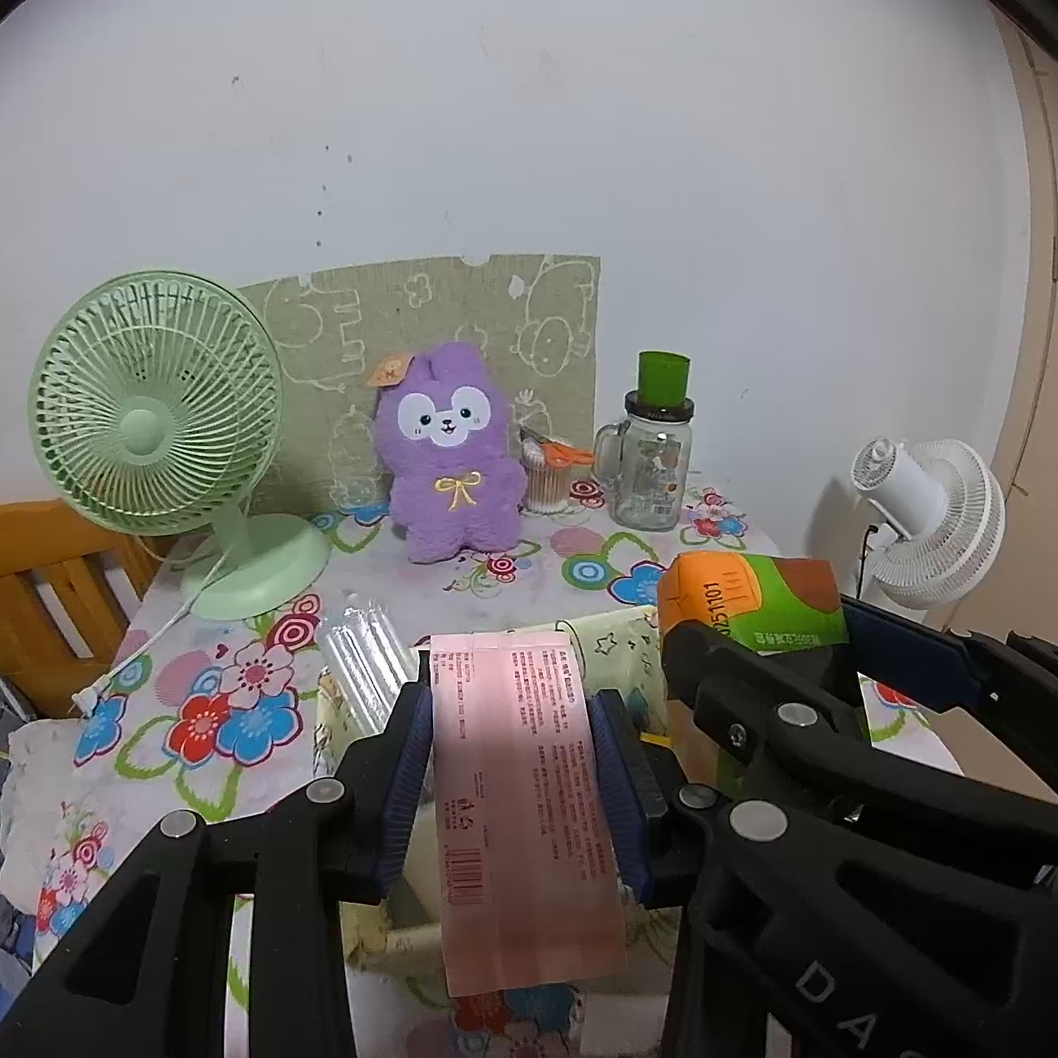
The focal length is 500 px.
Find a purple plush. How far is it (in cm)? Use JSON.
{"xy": [443, 420], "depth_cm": 46.1}
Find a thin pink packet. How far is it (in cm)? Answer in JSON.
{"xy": [530, 876], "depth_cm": 9.2}
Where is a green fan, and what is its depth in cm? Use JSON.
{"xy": [159, 380], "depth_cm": 26.2}
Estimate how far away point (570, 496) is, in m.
0.592
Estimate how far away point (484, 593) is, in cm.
45.3
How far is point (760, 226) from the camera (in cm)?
46.7
